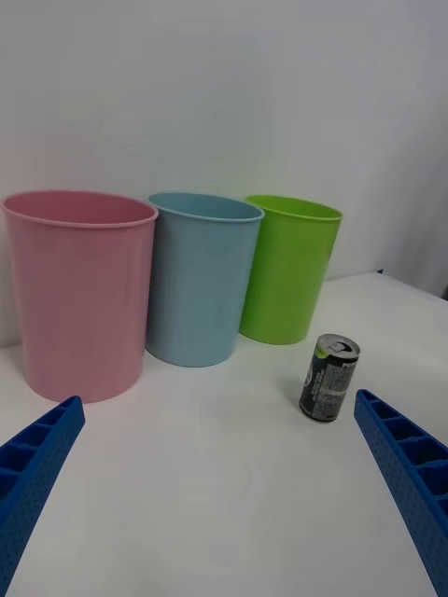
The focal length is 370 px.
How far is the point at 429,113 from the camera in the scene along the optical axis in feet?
2.922

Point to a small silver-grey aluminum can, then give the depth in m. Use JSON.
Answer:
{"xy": [329, 378], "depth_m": 0.429}

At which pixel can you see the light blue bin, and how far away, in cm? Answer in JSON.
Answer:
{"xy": [199, 277], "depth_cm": 46.6}

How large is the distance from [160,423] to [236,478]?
0.349 ft

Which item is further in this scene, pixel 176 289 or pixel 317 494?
pixel 176 289

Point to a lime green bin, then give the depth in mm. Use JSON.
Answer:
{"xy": [287, 268], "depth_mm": 565}

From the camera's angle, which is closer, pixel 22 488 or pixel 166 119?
pixel 22 488

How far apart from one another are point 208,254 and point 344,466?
0.288 meters

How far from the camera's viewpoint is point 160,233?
1.505 feet

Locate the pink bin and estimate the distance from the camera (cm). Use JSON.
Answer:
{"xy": [79, 293], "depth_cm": 37.4}

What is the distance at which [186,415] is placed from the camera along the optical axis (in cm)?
43.6

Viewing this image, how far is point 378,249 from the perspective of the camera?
1.019 m

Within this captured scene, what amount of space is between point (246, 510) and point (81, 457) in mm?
168

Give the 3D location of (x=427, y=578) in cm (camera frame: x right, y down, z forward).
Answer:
(16.8, 23.0, 30.0)

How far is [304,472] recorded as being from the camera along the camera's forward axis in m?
0.385

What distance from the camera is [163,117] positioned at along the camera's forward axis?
1.700 ft

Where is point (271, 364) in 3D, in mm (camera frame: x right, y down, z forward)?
(75, 99, 567)

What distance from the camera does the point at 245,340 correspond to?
0.621 m

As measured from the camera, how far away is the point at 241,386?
50.4cm

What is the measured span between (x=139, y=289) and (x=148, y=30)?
1.089ft
